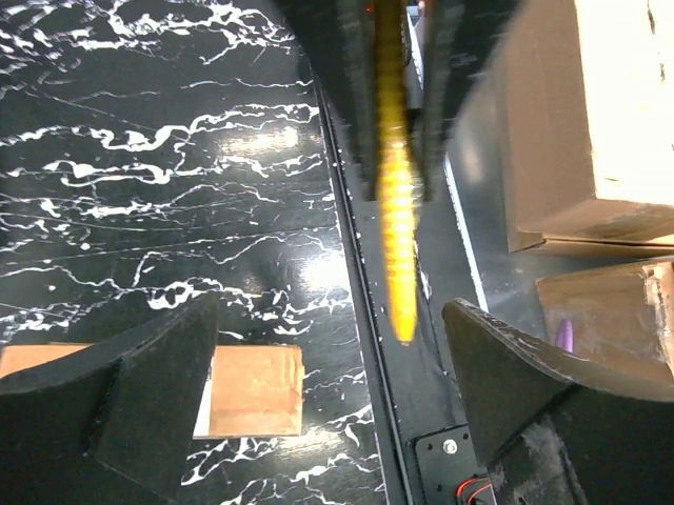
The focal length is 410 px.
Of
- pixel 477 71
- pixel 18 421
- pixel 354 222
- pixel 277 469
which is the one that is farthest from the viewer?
pixel 354 222

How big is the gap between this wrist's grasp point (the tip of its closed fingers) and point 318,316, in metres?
0.284

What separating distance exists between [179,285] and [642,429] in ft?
1.343

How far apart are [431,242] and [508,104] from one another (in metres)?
0.169

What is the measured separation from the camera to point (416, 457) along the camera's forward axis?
414 millimetres

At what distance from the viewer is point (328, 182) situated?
1.507 ft

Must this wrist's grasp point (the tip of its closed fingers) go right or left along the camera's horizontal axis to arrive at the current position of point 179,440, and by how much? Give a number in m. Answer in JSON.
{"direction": "left", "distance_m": 0.042}

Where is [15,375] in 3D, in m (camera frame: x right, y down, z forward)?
(-0.060, 0.022, 0.076)

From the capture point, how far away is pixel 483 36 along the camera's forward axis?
0.261 ft

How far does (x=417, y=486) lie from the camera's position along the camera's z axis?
414 mm

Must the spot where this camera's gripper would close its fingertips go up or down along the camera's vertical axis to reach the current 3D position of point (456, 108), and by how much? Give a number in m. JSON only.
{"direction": "up", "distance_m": 0.054}

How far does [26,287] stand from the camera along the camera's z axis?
388 mm

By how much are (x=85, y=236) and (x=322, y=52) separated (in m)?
0.407

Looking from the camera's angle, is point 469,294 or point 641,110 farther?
point 469,294

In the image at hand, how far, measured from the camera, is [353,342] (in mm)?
430

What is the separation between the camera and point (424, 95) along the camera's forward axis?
9.4cm

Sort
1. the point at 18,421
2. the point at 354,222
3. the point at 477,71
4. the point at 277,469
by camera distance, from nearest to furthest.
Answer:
the point at 18,421 → the point at 477,71 → the point at 277,469 → the point at 354,222

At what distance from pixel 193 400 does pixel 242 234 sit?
320mm

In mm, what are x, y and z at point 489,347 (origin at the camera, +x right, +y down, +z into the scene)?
(40, 25, 110)

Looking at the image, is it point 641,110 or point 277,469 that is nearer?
point 641,110

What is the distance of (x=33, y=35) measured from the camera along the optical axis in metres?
0.436

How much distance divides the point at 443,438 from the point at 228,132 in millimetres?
400

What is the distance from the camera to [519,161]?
41.2 centimetres

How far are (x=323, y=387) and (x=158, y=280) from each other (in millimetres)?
198

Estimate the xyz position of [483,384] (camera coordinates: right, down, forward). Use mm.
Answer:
(40, 36, 113)

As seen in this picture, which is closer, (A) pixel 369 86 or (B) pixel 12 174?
(A) pixel 369 86

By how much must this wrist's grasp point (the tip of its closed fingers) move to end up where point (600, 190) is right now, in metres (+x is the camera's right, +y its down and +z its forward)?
(0.204, -0.070, 0.164)
